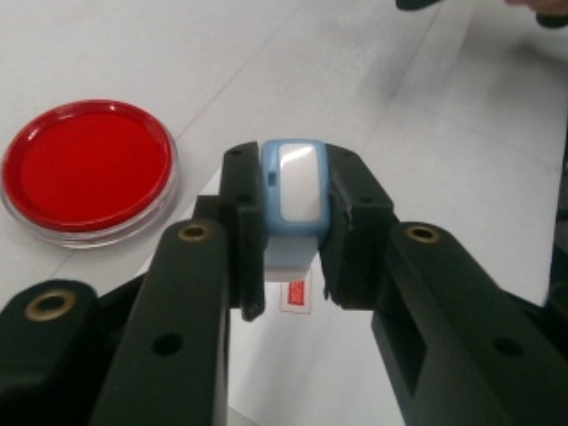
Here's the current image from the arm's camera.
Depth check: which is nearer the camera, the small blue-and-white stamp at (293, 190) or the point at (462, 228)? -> the small blue-and-white stamp at (293, 190)
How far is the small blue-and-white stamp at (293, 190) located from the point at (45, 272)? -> about 12.5 centimetres
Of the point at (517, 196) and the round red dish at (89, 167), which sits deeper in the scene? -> the point at (517, 196)
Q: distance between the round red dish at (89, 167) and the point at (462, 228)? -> about 18.8 centimetres
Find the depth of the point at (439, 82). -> about 26.7 centimetres
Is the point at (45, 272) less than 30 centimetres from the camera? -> yep
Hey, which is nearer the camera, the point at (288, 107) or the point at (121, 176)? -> the point at (121, 176)
